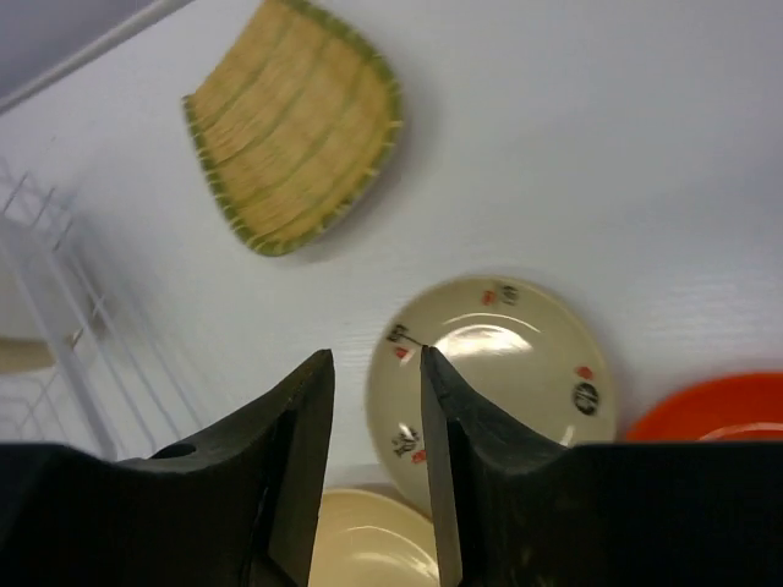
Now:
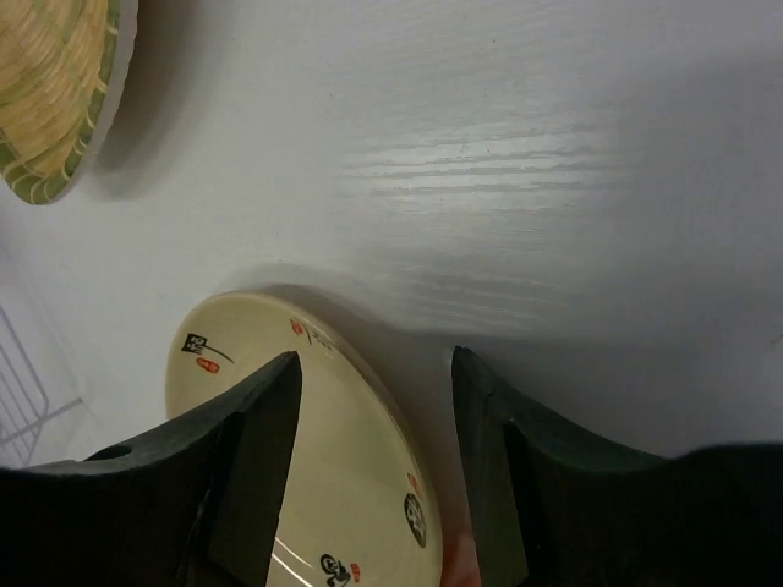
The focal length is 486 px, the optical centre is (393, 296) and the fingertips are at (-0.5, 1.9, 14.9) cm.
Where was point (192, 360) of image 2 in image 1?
[391, 348]
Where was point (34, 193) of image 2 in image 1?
[277, 249]
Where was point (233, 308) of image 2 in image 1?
[435, 297]
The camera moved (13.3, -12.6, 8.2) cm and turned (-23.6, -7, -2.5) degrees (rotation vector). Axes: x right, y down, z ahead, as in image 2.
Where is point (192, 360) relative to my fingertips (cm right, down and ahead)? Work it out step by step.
Match in image 1: (391, 348)
Lens distortion: small
Corrected for the turn = (391, 348) rotated by (23.6, 7, 2.5) degrees = (455, 143)
Shift in x = 455 - 192 = 263 px
Pixels from centre = 455 - 393 = 62 px
Depth = (focal length × move right - pixels from centre × move ahead) / shift = (486 × 13.3 - 62 × 8.2) / 263 = (6463.8 - 508.4) / 263 = 5955.4 / 263 = 22.6 cm
Right of the camera = (x - centre x) × depth / focal length = (192 - 393) × 22.6 / 486 = -9.3 cm
Down from the camera = (y - centre y) × depth / focal length = (360 - 296) × 22.6 / 486 = 3.0 cm
From the fingertips = (right, down, depth) - fingertips = (-9.3, 3.0, 22.6) - (-0.5, 1.9, 14.9) = (-8.8, 1.1, 7.7) cm
Between the fingers? no
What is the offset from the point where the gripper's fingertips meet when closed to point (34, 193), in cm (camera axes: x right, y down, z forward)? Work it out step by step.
Match in image 1: (277, 249)
Lens distortion: small
Corrected for the turn = (277, 249) rotated by (23.6, 7, 2.5) degrees = (335, 24)
Shift in x = 335 - 34 = 301 px
Pixels from centre = 335 - 393 = -58 px
Depth = (focal length × move right - pixels from centre × move ahead) / shift = (486 × 13.3 - (-58) × 8.2) / 301 = (6463.8 - (-475.6)) / 301 = 6939.4 / 301 = 23.1 cm
Right of the camera ≈ -17.3 cm
Down from the camera ≈ -5.0 cm
From the fingertips = (right, down, depth) - fingertips = (-17.3, -5.0, 23.1) - (-0.5, 1.9, 14.9) = (-16.8, -6.9, 8.2) cm
Between the fingers? no
